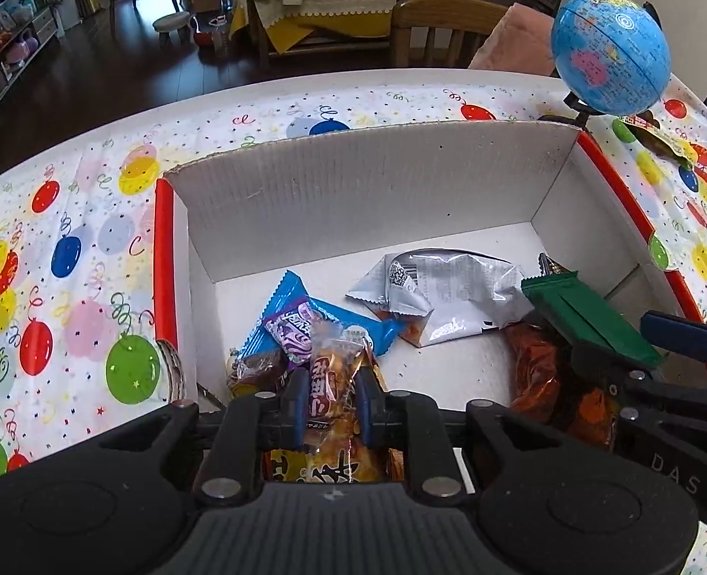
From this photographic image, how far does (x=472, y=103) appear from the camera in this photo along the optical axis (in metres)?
0.400

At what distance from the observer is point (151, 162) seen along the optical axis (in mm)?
323

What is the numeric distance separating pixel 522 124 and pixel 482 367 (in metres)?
0.164

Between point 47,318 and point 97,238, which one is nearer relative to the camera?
point 47,318

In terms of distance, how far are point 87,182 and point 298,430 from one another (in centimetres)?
36.6

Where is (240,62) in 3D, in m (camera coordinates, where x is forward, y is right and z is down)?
(1.805, -0.631, -1.291)

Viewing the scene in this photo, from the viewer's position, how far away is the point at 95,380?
21.6cm

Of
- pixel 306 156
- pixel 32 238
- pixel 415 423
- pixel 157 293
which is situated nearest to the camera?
pixel 415 423

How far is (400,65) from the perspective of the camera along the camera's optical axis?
2.267 ft

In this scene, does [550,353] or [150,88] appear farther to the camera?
[150,88]

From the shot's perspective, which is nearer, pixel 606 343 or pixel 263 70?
pixel 606 343

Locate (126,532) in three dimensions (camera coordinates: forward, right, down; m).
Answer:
(0.041, -0.035, 0.038)

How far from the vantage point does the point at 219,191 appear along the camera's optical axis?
7.61 inches

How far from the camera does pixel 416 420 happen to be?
0.290 feet

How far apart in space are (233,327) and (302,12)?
1769mm

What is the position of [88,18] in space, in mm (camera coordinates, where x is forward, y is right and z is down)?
(2603, -2952, -3091)

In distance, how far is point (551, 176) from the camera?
25.9cm

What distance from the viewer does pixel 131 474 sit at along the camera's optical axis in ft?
0.182

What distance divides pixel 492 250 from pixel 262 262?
0.182 m

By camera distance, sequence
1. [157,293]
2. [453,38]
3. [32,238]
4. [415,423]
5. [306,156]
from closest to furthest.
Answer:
[415,423] < [157,293] < [306,156] < [32,238] < [453,38]

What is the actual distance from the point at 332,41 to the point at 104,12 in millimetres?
3341

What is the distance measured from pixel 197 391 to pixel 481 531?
13.3 centimetres

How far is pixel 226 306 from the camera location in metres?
0.253
